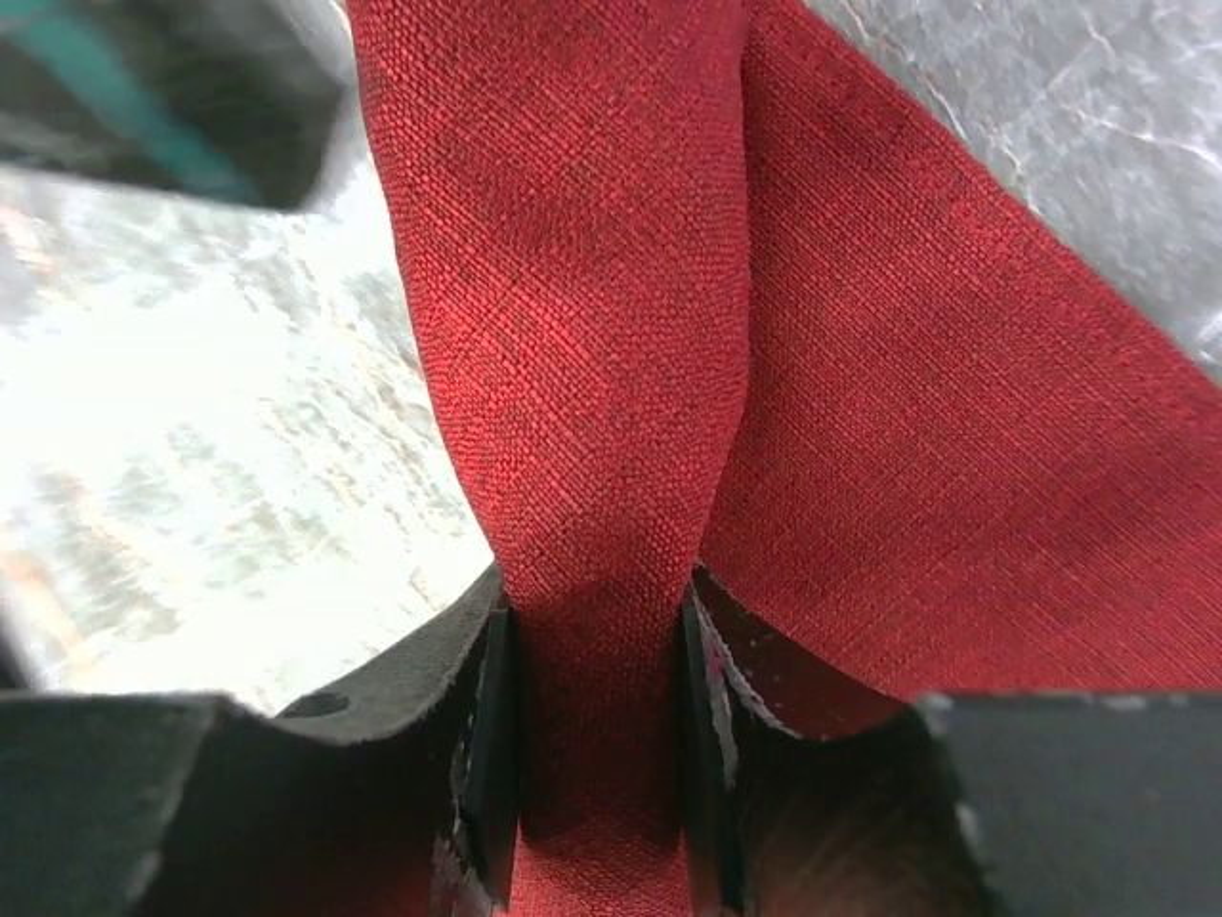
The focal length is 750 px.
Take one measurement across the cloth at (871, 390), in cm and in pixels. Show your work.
True span ≈ 11.6 cm
Opposite edges: (456, 468), (1160, 336)
Span in the image = √((1160 - 456)² + (468 - 336)²) = 716 px
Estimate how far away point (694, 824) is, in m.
0.103
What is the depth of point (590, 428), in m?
0.100
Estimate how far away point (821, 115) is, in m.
0.123
